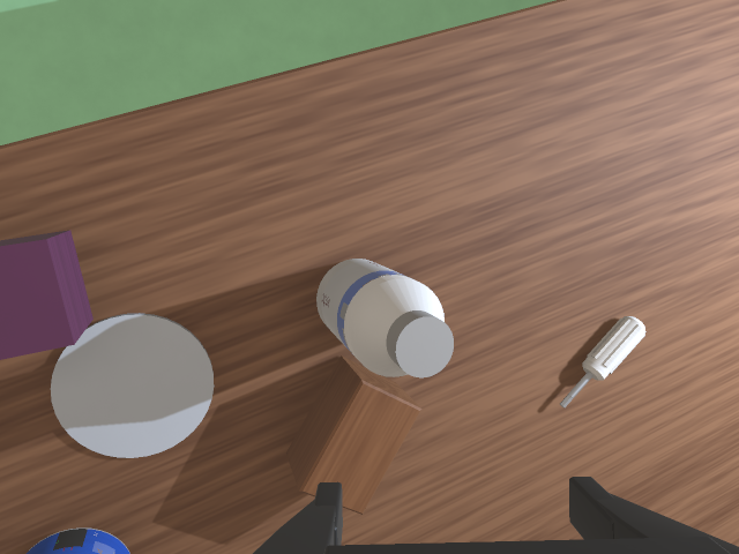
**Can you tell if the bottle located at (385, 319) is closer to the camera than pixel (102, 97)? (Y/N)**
Y

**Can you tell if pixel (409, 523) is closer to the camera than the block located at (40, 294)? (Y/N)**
N

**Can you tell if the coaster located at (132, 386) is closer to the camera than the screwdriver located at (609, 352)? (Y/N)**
Y

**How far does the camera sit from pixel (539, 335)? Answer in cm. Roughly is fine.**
41 centimetres

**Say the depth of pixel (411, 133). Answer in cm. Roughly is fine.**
35 centimetres

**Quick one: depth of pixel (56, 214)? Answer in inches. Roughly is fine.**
12 inches

